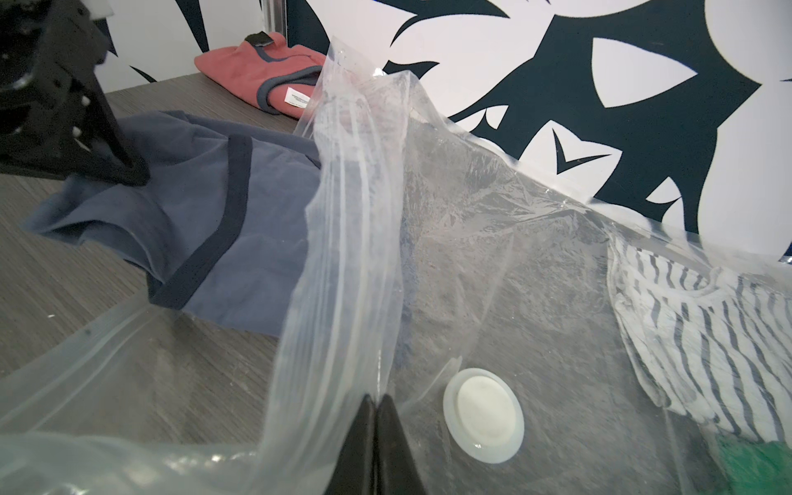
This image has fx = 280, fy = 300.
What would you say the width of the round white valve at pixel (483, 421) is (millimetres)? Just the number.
55
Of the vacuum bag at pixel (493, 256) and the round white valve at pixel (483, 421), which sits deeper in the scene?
vacuum bag
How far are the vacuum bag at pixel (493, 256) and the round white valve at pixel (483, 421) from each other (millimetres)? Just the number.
154
